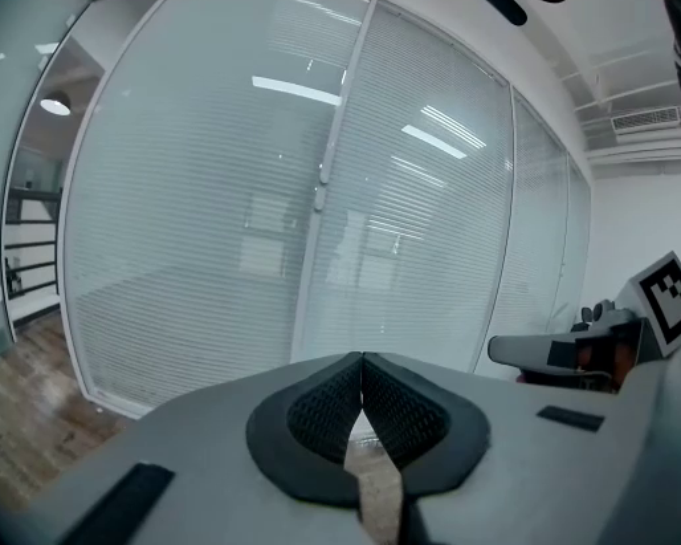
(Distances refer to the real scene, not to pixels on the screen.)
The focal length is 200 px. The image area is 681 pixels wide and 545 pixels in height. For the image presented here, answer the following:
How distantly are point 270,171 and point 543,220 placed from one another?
1.868m

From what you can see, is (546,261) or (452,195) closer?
(452,195)

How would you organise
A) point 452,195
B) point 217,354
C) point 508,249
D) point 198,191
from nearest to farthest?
1. point 198,191
2. point 217,354
3. point 452,195
4. point 508,249

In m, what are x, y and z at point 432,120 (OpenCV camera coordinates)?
(0.427, -0.725, 0.732)

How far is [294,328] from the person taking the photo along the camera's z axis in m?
0.747

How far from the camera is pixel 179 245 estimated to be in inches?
23.90

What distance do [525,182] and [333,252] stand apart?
4.583 ft

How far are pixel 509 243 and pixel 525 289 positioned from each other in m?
0.447

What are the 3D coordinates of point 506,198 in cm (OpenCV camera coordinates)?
(100.4, -43.9, 92.3)

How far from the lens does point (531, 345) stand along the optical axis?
111 millimetres

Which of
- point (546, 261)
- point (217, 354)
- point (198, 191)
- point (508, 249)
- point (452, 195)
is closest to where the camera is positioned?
point (198, 191)

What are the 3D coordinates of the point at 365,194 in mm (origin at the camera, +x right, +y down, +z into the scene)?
(92, -302, 729)

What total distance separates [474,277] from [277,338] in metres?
1.012

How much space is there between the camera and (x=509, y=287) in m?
1.042

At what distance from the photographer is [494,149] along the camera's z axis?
2.772 feet

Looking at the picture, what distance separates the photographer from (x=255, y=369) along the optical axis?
755mm

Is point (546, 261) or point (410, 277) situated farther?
point (546, 261)

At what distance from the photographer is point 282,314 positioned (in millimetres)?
740

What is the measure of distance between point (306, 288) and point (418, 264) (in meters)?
0.486

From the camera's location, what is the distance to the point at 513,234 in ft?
3.200

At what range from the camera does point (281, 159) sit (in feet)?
2.082

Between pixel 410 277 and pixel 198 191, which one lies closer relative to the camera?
pixel 198 191

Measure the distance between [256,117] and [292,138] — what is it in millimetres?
158
